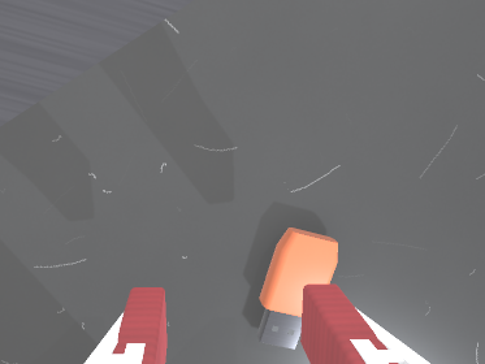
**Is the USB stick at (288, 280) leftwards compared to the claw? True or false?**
false

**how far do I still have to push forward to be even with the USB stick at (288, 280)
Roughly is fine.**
2 centimetres

